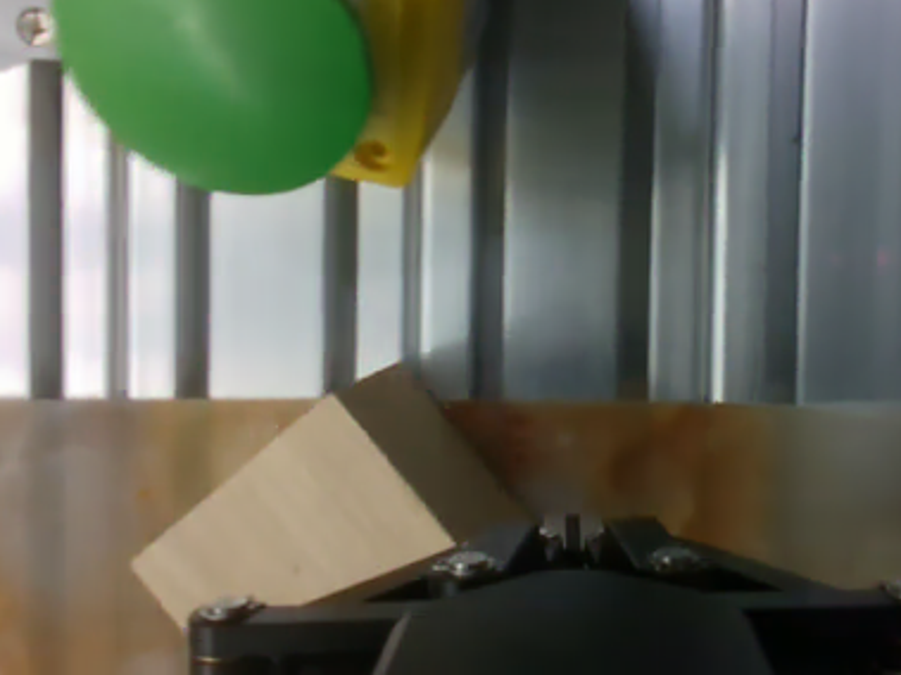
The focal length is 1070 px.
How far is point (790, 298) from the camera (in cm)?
28.9
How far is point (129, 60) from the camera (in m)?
0.196
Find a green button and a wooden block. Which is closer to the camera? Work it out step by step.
Green button: pixel (210, 34), depth ≈ 19.0 cm
Wooden block: pixel (369, 488), depth ≈ 22.6 cm
Compare the depths: 19.0 < 22.6
Closer to the camera: green button
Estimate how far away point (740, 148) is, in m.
0.288
